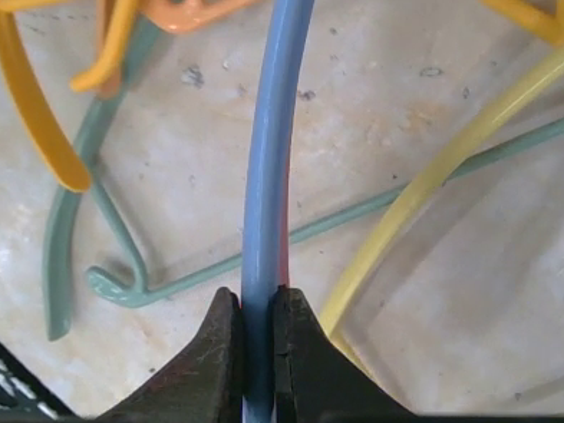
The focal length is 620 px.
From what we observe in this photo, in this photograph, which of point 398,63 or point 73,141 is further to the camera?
point 73,141

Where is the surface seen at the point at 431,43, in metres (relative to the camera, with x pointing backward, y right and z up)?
(-0.198, 0.048, 0.054)

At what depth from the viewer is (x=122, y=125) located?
24.2 cm

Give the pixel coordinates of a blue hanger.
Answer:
[270,125]

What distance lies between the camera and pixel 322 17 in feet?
0.68

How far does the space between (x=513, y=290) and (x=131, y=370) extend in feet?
0.54

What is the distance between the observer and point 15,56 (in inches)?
8.57

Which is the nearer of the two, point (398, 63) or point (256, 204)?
point (256, 204)

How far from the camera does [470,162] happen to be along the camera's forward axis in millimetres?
203

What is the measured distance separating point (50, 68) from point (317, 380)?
20.1cm

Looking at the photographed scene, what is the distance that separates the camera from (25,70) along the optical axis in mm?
219

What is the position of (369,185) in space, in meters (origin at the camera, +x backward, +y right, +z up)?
(-0.217, 0.031, 0.009)

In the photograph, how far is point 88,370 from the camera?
28.1 centimetres

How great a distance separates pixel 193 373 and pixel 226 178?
147 millimetres

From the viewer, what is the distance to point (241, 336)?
0.11 meters

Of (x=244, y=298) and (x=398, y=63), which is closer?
(x=244, y=298)

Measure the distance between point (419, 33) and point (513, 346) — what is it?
0.367 feet

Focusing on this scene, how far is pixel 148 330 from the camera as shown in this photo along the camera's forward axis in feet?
0.87
